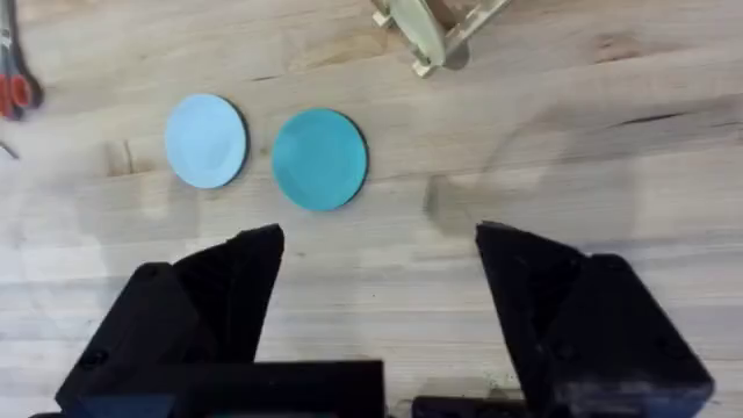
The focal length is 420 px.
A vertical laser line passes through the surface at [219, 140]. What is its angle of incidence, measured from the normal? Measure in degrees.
2
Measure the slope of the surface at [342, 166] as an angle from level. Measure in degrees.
3
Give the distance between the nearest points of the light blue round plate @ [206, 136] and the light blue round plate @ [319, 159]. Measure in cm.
3.6
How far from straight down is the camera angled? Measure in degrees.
18
